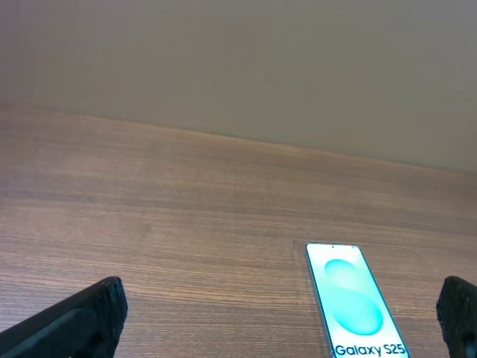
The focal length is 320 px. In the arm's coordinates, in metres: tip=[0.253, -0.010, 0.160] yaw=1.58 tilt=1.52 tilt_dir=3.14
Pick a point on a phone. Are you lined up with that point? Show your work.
Phone: pixel (362, 332)
Going straight down, the gripper lands: below the picture
Error right in the picture ≈ 0.109 m
Error up in the picture ≈ 0.123 m
Picture right, in the arm's axes = (cos(yaw), sin(yaw)) = (cos(1.58), sin(1.58)) = (-0.009, 1.000)
Picture up, in the arm's axes = (-sin(yaw), cos(yaw)) = (-1.000, -0.009)
Move = error right · picture right + error up · picture up = 0.109 · (-0.009, 1.000) + 0.123 · (-1.000, -0.009) = (-0.124, 0.108) m
Goal = tip + move = (0.253, -0.010) + (-0.124, 0.108) = (0.129, 0.098) m
Length of the move = √((-0.124)² + 0.108²) = 0.164 m
Lined up (within 0.02 m)? 0.164 ≥ 0.02, so no
